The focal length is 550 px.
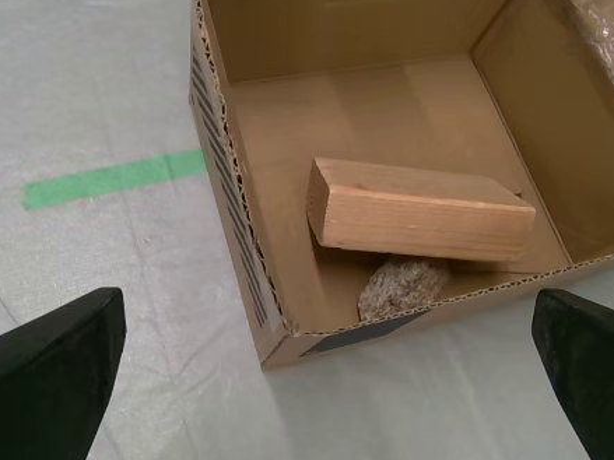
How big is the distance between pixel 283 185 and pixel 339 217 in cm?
7.0

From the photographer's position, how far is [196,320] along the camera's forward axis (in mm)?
288

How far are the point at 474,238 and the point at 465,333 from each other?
62 mm

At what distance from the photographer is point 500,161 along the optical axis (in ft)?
1.216

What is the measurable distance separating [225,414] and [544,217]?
236mm

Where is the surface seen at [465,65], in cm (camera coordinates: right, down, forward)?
(11.3, -11.9, 39.8)

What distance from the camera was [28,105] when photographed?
316mm

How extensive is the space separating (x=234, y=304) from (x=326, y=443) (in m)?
0.085

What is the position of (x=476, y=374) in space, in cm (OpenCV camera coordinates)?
(9.2, 7.9, 30.6)

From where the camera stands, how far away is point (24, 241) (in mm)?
285

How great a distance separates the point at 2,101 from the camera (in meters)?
0.314

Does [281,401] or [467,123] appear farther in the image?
[467,123]

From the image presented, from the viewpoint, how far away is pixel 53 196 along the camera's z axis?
29.8 centimetres

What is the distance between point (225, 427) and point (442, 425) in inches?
4.45

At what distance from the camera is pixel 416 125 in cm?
36.7

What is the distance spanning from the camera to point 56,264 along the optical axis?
0.932 feet

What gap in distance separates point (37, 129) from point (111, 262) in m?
0.095

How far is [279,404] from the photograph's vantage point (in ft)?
0.916

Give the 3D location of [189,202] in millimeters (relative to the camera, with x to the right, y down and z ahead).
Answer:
(-68, -16, 313)
